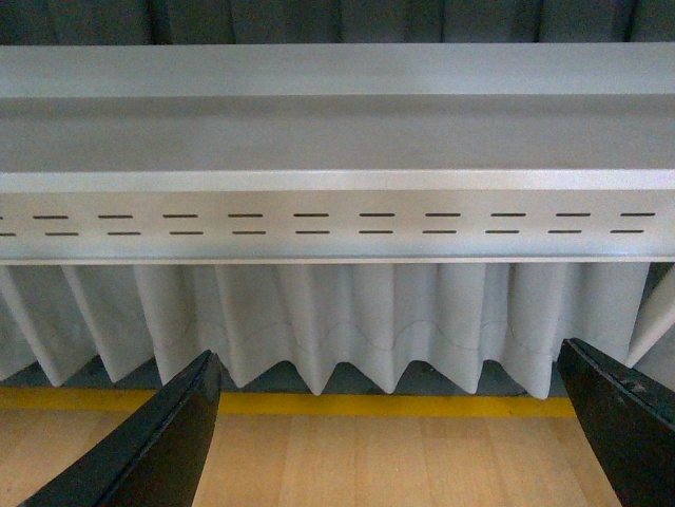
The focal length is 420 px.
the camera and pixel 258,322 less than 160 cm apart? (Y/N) Y
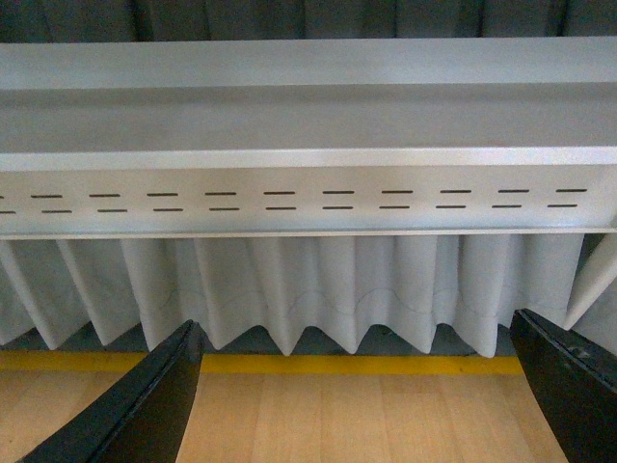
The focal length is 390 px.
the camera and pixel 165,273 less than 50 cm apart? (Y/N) N
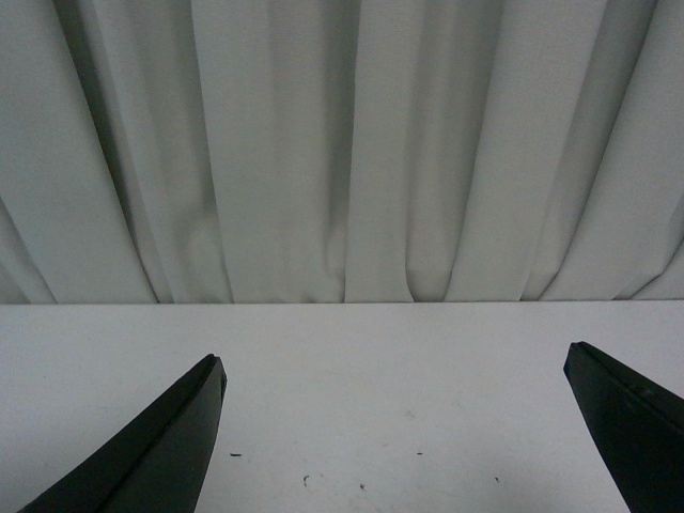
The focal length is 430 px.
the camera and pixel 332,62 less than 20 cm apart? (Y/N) N
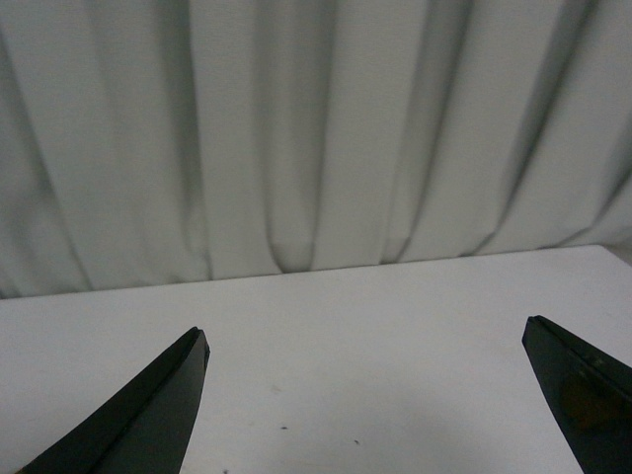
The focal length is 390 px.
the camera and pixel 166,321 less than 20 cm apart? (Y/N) N
